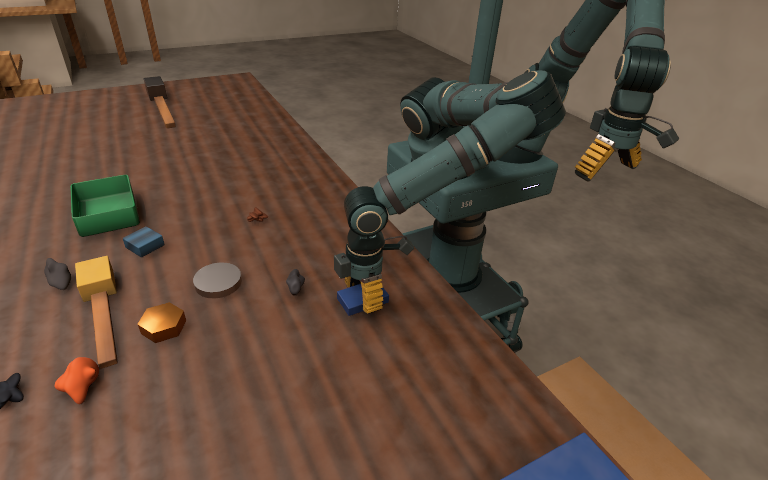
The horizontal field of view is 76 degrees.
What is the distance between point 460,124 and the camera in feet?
3.389

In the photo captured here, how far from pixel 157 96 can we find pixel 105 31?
392.5 cm

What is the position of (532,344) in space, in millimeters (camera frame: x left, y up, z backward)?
(-621, -437, -2047)

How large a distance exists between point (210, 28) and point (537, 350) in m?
4.937

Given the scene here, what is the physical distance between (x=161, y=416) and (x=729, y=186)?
11.906 ft

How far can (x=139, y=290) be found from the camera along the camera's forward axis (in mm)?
993

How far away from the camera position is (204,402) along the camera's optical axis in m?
0.791

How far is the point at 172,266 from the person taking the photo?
1058mm

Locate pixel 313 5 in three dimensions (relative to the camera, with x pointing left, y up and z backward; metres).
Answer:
(0.815, 2.712, -5.661)

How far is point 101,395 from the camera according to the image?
0.792 meters

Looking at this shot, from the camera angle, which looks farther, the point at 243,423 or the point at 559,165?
the point at 559,165

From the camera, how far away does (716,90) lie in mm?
3133

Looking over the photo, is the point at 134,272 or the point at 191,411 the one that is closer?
the point at 191,411

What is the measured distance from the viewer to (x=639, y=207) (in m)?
2.989

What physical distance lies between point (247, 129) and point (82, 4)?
168.24 inches

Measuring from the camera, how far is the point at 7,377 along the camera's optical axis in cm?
81.2

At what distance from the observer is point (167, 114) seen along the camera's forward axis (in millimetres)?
1668

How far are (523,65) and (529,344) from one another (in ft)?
10.839

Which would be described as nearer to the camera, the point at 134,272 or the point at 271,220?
the point at 134,272

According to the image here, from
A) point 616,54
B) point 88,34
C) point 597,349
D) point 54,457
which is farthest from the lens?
point 88,34

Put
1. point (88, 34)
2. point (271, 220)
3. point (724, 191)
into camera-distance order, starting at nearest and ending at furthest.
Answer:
point (271, 220), point (724, 191), point (88, 34)

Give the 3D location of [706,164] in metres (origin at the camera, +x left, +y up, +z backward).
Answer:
(-2.175, 0.509, -3.302)

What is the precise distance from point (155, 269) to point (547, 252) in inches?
80.16
